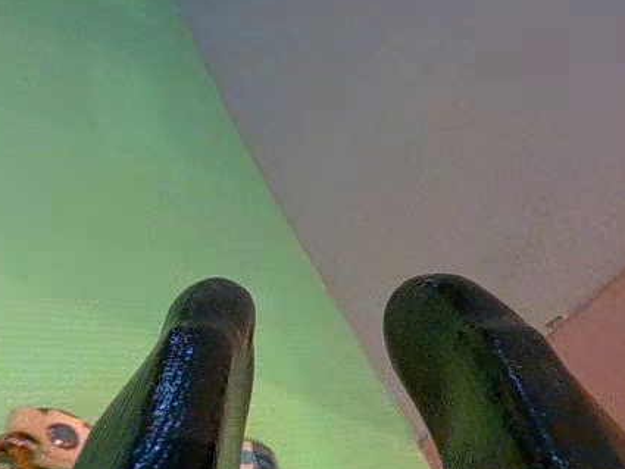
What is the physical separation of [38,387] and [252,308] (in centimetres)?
6.7

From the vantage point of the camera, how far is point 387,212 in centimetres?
25.0

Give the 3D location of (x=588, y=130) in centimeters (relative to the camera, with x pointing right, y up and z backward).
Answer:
(8.9, 3.3, -19.3)

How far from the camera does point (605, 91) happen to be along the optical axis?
0.627ft

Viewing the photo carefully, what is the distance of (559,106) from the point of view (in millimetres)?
201

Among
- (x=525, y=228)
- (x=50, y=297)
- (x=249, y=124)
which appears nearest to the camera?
(x=50, y=297)

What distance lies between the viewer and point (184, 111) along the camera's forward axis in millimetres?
289

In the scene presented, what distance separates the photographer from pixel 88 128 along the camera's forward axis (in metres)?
0.228

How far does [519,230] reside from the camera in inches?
8.03

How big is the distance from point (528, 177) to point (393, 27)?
0.101m

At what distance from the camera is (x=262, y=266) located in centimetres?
22.8

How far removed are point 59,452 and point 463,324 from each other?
87 mm

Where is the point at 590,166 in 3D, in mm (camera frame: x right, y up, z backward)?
(88, 21, -191)

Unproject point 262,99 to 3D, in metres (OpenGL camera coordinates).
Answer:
(-0.028, 0.075, -0.331)

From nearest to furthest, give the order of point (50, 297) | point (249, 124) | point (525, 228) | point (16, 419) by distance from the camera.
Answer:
point (16, 419), point (50, 297), point (525, 228), point (249, 124)

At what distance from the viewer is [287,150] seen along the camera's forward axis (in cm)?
30.6

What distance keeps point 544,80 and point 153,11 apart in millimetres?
254

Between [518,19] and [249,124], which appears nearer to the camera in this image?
[518,19]

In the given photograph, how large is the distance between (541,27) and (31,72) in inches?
7.68

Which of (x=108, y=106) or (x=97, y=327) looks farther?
(x=108, y=106)

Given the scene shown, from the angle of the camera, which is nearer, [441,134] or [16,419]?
[16,419]

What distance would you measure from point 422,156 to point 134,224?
0.117 m

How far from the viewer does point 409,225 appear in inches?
9.46
